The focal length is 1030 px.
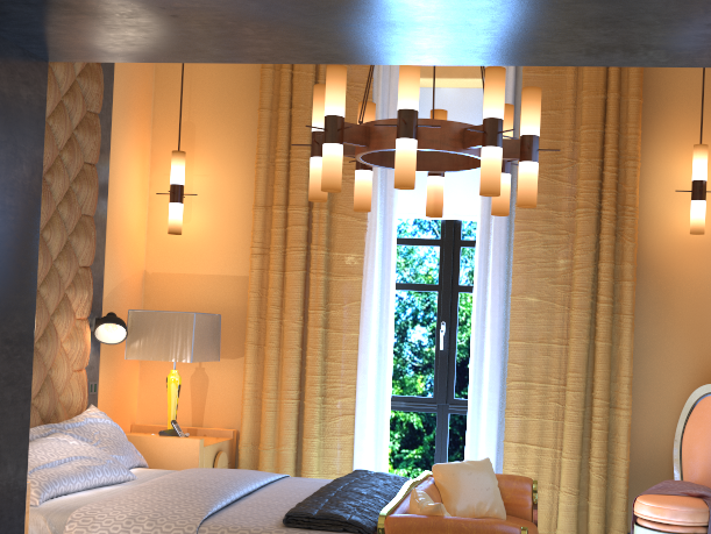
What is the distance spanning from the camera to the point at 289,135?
21.8 feet

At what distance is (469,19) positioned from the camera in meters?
2.47

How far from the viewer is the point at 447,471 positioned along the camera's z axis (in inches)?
212

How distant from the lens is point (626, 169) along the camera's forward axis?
6185 mm

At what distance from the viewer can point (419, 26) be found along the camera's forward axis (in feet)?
8.36

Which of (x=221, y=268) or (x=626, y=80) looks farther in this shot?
(x=221, y=268)

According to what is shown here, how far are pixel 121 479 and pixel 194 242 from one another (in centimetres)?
211

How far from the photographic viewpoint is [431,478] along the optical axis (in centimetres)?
547

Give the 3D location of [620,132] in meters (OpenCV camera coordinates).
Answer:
(1.62, -0.82, 6.24)

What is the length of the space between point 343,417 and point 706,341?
2295mm

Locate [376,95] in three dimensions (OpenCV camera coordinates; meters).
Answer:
(0.14, -1.08, 6.59)

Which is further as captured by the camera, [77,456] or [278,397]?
[278,397]

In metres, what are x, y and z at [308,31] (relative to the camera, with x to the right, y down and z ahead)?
(-0.12, -0.59, 2.66)

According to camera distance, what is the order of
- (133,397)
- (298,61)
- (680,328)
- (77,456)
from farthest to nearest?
(133,397) → (680,328) → (77,456) → (298,61)

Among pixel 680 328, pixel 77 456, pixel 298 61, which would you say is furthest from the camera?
pixel 680 328

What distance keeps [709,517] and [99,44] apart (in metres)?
4.17

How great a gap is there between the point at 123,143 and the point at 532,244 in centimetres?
262

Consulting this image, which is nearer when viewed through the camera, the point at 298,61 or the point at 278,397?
the point at 298,61

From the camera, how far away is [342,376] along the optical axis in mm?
6486

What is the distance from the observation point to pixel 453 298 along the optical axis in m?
6.78

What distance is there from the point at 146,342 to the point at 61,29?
3.58 metres

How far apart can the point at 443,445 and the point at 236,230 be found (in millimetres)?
1956

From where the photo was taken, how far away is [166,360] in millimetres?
6135
